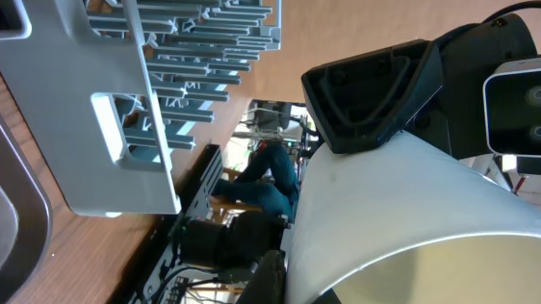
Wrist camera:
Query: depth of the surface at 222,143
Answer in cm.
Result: 68.3
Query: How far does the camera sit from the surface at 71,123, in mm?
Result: 228
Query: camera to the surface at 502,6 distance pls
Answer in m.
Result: 0.662
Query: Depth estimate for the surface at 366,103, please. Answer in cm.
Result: 13.7
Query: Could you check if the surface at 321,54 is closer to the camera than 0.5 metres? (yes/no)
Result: No.
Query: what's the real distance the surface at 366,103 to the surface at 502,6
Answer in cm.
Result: 76.5
